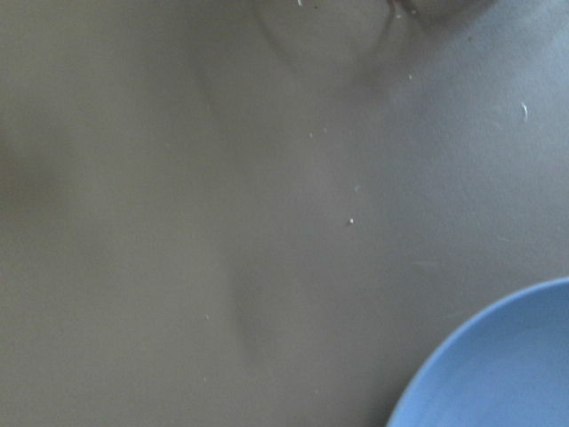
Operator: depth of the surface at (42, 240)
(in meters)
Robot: Maybe 0.20 m.
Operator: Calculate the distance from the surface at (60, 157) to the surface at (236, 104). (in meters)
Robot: I'd say 0.09 m.
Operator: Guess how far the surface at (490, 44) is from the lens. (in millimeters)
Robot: It's roughly 243 mm from the lens.
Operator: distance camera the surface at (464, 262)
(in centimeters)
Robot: The surface at (464, 262) sits about 21 cm away.
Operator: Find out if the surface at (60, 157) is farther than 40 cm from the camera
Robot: no
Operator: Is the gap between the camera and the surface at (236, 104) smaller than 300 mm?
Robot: yes
